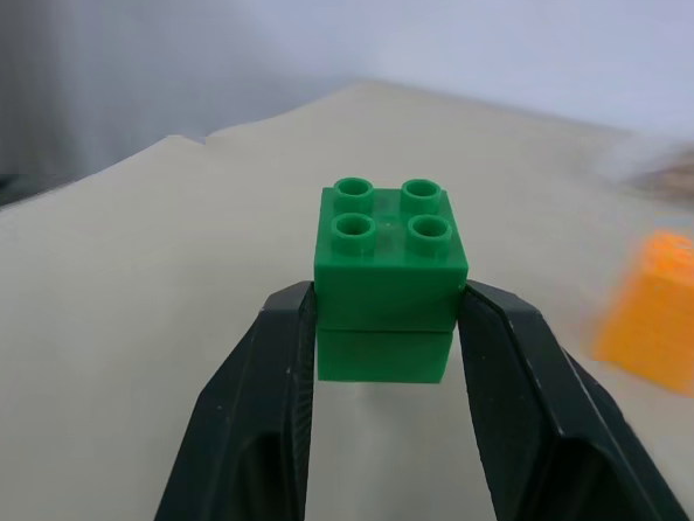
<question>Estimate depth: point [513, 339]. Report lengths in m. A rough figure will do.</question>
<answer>0.07 metres</answer>
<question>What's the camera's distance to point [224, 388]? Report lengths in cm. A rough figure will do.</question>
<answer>7 centimetres</answer>
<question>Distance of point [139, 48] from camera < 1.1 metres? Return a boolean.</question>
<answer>true</answer>
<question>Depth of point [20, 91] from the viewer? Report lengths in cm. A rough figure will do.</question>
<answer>88 centimetres</answer>
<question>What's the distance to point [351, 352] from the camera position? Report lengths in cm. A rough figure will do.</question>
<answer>11 centimetres</answer>
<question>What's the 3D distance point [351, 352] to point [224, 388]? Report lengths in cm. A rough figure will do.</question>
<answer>5 centimetres</answer>
